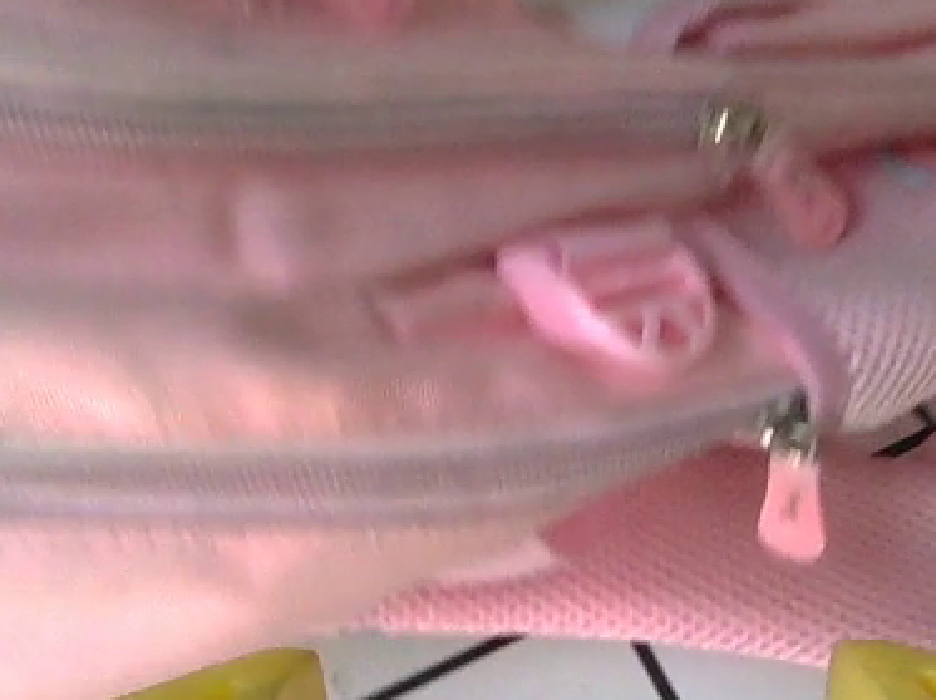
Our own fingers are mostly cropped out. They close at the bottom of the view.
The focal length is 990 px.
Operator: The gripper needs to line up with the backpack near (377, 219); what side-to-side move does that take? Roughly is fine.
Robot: Roughly 3 centimetres left.
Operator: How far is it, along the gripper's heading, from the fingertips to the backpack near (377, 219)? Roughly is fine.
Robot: The backpack near (377, 219): 9 centimetres.
